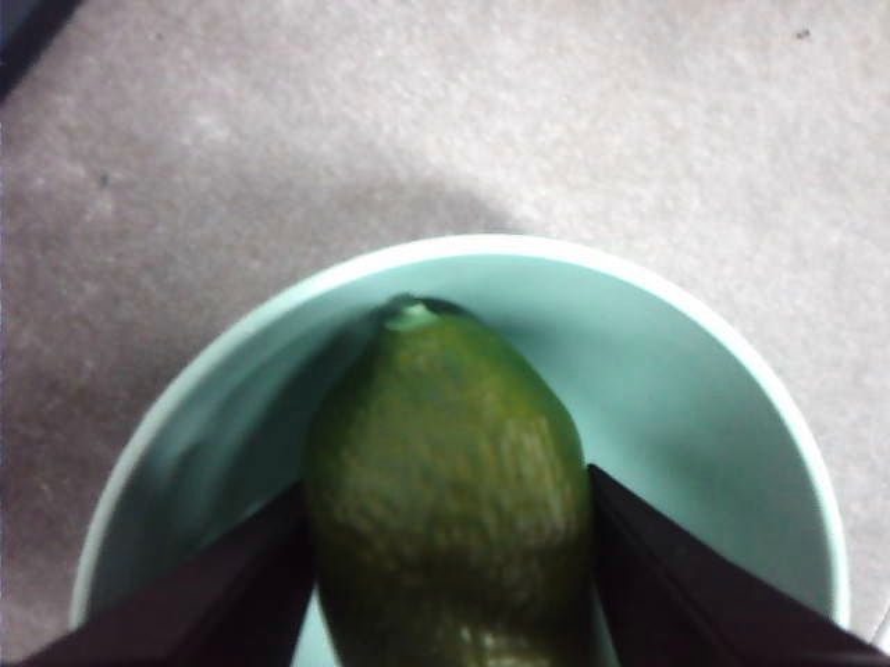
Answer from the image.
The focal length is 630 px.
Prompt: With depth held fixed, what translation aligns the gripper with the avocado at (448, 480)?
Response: Left 2 millimetres / up 21 millimetres.

